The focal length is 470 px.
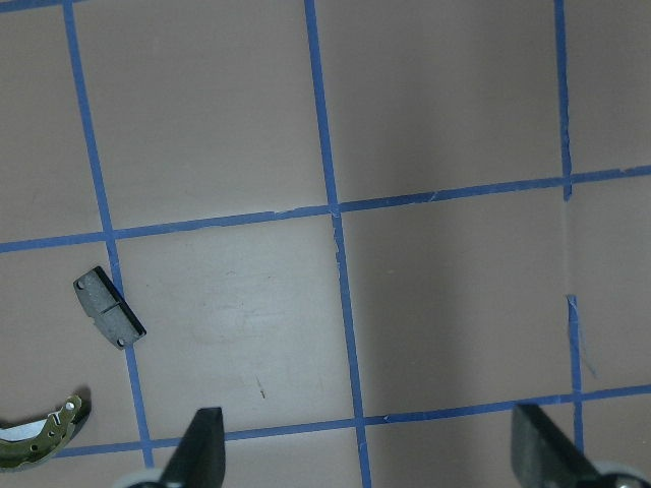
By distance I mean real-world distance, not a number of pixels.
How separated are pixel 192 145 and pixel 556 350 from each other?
0.445 m

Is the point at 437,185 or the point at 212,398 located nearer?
the point at 437,185

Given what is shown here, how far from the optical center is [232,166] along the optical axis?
0.488 metres

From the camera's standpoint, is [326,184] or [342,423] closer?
[326,184]

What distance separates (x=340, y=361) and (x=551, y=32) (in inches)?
15.83

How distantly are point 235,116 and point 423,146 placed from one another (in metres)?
0.195

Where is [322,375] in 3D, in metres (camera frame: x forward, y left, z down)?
(0.518, 0.006, 0.143)

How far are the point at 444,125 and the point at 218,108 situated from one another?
0.757 ft

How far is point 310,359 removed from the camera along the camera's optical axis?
0.516 meters

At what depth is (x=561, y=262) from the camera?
500mm

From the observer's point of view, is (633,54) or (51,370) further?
(51,370)

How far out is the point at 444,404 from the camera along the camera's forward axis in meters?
0.522

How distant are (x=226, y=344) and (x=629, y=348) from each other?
0.439 m

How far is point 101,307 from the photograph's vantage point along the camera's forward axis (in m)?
0.498

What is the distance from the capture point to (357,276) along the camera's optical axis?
503mm

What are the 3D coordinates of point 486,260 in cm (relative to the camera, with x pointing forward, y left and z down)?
(50.0, -16.8, 1.6)

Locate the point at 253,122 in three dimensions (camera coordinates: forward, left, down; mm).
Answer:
(482, 76, -126)

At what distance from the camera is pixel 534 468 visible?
0.129 m

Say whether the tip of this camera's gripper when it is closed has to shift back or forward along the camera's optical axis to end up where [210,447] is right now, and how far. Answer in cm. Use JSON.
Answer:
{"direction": "back", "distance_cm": 3.1}

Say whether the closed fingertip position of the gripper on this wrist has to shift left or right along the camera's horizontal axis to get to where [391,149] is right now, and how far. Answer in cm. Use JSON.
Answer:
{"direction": "right", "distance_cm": 5.2}

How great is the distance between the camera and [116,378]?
0.520 m

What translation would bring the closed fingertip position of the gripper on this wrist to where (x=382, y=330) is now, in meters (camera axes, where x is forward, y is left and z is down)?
(0.351, -0.047, 0.035)

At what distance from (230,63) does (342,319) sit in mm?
289

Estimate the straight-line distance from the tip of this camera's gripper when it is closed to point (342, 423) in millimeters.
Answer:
392

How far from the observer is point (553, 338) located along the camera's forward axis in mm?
511
